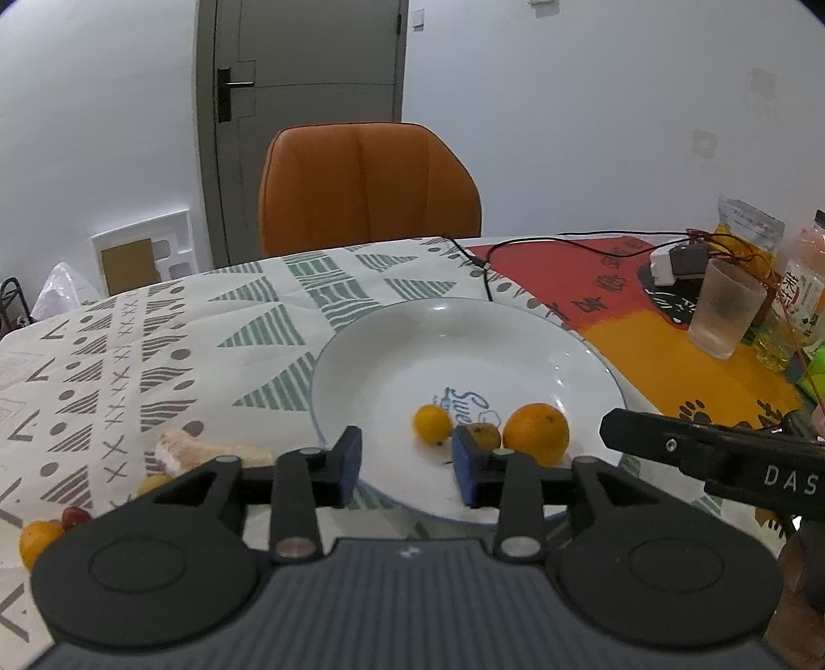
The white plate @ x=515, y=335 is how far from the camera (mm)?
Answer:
308 mm
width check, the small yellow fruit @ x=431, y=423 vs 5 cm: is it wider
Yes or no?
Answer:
no
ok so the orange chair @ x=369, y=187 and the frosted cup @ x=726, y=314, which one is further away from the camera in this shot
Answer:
the orange chair
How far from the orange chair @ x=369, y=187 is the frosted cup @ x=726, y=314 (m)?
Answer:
0.680 m
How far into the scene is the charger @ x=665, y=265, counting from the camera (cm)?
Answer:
48.4 cm
